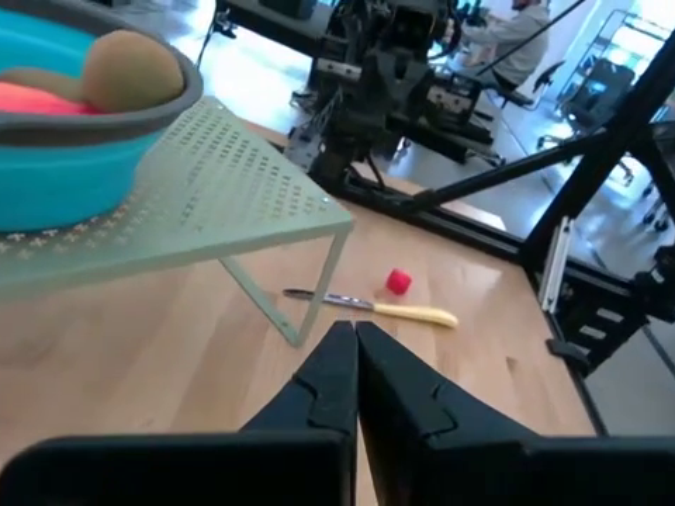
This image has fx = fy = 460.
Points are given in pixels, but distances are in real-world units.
d(point [124, 290], point [86, 298]):
34 millimeters
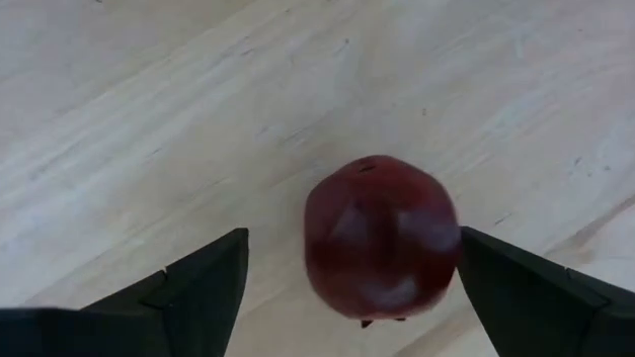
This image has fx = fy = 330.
d(point [314, 330], point [192, 80]):
101 millimeters
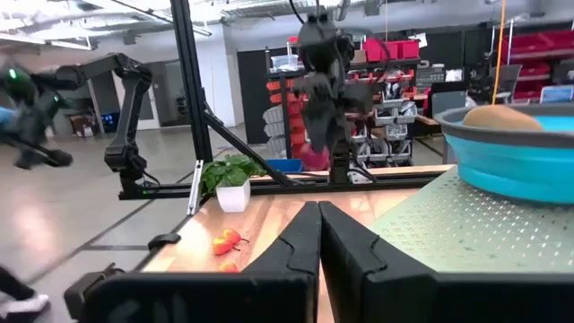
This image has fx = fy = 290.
d(point [396, 152], point [105, 214]):
2828 millimeters
